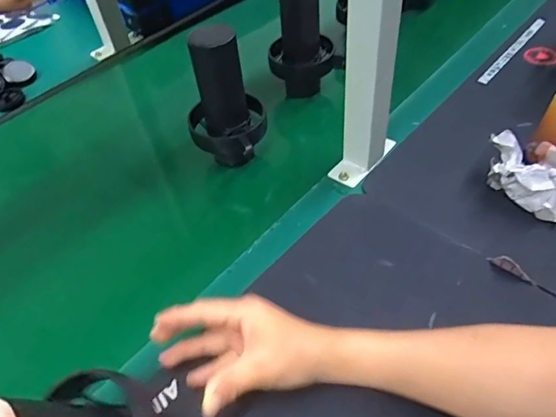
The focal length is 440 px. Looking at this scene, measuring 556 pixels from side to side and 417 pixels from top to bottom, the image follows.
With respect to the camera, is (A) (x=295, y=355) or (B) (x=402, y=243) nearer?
(A) (x=295, y=355)

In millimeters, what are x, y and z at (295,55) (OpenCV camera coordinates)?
(25, -211, 603)

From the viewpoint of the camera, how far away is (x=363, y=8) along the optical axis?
1.270ft

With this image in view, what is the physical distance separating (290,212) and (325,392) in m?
0.210

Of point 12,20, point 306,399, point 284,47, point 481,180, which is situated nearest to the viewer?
point 306,399

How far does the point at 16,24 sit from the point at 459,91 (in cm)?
83.1

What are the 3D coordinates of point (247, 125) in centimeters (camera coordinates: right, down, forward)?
(-3.8, -10.4, 54.8)

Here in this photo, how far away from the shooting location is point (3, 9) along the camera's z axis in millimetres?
887

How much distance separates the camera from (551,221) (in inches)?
17.87

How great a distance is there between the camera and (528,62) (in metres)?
0.633

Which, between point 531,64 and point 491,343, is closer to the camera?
point 491,343

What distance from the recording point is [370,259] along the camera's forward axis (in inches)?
17.80

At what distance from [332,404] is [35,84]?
2.221 feet

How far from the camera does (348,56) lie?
17.26 inches

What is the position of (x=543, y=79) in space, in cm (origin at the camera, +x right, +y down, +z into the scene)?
(37.8, -18.4, 62.8)

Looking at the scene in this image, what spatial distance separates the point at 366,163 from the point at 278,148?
210 mm

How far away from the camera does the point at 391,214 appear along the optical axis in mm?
492

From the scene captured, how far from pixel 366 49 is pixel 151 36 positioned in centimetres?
53.5

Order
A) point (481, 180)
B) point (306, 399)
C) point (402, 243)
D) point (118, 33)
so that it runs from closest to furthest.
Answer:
1. point (306, 399)
2. point (402, 243)
3. point (481, 180)
4. point (118, 33)

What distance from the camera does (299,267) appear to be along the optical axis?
0.449 m

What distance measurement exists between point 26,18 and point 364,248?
0.835 metres

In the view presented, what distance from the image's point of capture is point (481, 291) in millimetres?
418

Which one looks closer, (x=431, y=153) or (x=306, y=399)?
(x=306, y=399)
